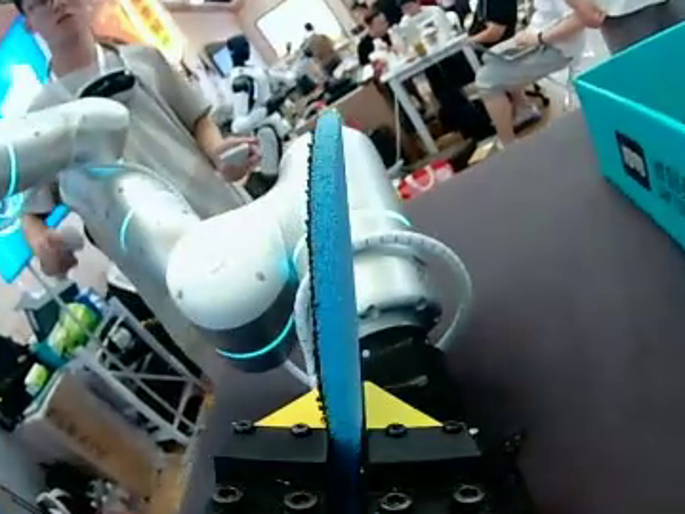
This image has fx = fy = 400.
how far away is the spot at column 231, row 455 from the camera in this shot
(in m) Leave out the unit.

0.077

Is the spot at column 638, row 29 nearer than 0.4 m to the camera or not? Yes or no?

no

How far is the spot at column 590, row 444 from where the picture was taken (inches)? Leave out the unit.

9.3

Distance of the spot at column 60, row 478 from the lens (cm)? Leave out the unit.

145.5

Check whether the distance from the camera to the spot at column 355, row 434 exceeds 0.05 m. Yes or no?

yes

